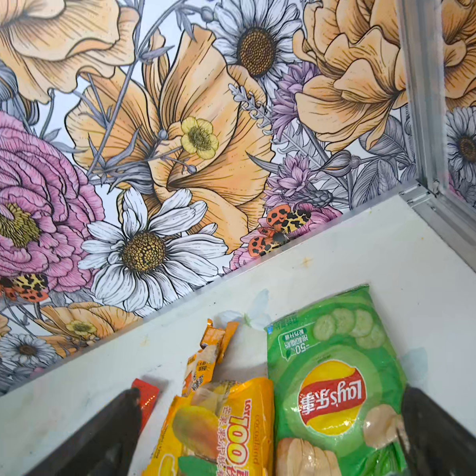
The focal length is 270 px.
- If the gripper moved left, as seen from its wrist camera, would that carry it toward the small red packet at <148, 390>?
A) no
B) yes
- B
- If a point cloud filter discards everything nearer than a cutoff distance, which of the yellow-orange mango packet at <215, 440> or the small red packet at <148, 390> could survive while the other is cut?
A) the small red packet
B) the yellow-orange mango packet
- A
